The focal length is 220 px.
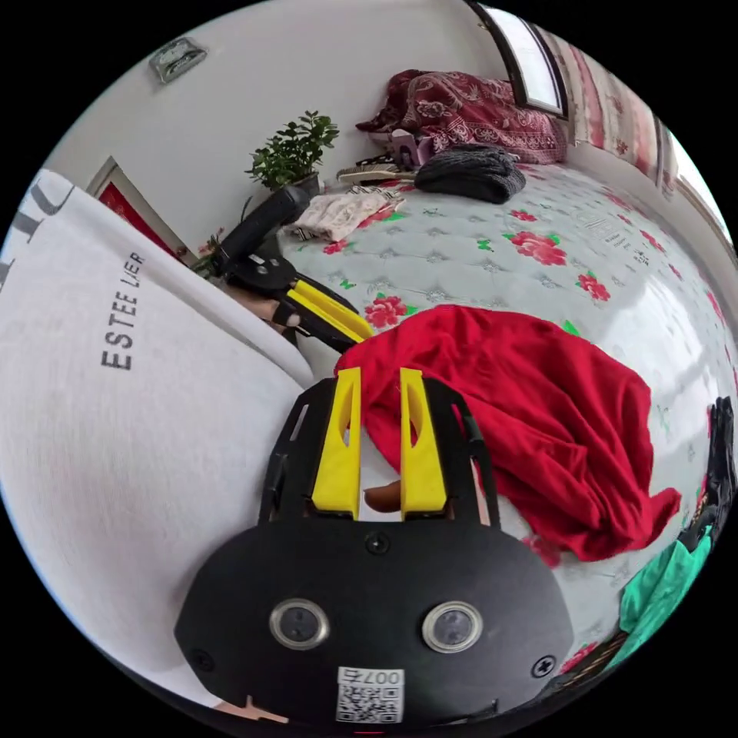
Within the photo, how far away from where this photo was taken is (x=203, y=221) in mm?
752

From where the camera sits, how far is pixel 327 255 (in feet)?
1.656

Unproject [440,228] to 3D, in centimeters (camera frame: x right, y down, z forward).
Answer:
(17.0, -36.3, 43.8)

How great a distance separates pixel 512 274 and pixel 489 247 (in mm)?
98

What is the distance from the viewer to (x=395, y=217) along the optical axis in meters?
0.519

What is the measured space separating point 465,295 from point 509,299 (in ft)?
0.245

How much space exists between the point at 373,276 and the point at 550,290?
33.8cm

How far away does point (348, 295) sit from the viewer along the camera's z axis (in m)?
0.401

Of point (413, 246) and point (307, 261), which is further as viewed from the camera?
point (307, 261)

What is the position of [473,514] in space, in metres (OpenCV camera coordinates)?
(0.031, 0.041, 0.053)

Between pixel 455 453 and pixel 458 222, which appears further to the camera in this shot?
pixel 458 222

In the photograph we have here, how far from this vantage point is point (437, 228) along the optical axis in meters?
0.441

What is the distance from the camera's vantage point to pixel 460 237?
0.403 m

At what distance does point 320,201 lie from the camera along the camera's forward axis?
0.608 m

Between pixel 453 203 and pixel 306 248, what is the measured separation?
467 mm

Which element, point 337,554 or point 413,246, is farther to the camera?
point 413,246

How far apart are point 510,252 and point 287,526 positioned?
52.2 centimetres

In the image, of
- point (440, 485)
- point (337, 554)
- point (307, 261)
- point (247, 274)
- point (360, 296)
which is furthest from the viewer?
point (307, 261)

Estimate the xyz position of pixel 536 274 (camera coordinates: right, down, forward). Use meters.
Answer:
(0.306, -0.191, 0.304)

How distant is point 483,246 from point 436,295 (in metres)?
0.189

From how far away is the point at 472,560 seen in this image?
0.038 metres

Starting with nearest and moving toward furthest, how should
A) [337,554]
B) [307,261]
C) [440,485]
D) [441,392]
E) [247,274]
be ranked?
1. [337,554]
2. [440,485]
3. [441,392]
4. [247,274]
5. [307,261]

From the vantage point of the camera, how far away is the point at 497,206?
0.442 m
